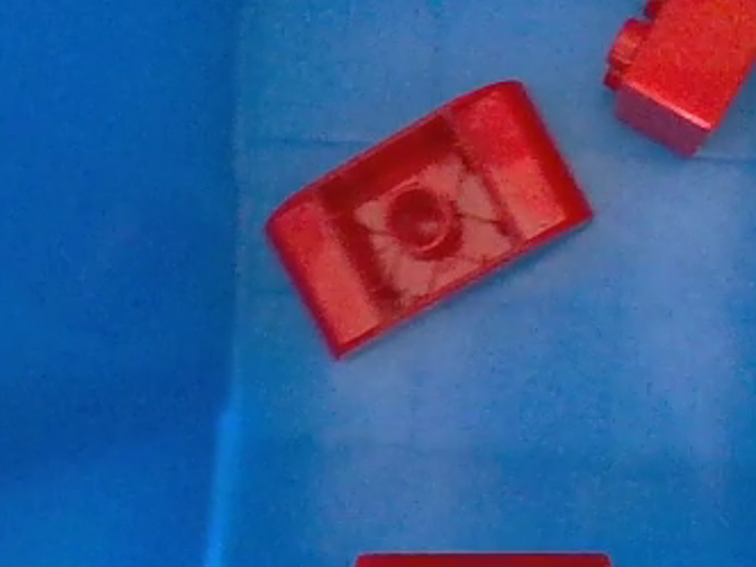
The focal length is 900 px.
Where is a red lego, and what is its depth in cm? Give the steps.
Pixel: (470, 187)
Edge pixels: (297, 283), (552, 143)
Span in the image = sqrt((552 - 297)**2 + (283 - 143)**2) = 291 px
True span ~ 5.9 cm
Depth = focal length * true span / span in the image = 900 * 5.9 / 291 = 18.2 cm
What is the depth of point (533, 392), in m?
0.20
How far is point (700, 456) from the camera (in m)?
0.20
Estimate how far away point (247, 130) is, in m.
0.20
